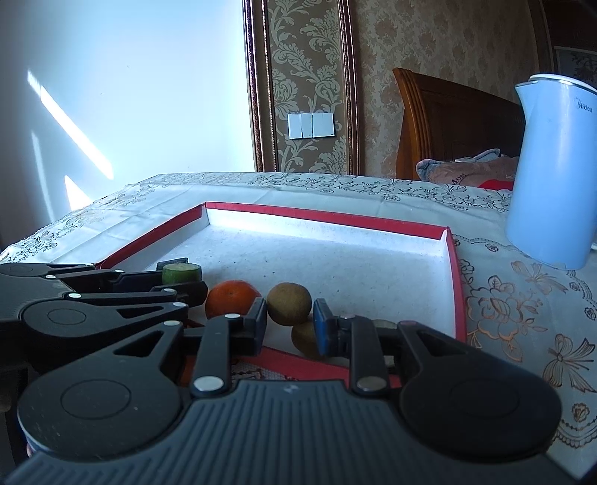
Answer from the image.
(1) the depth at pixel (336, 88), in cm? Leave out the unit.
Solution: 91.3
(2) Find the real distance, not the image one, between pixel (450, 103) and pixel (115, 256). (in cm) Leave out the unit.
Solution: 140.7
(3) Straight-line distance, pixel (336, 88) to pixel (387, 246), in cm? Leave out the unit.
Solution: 84.1
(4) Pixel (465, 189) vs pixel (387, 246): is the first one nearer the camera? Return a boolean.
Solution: False
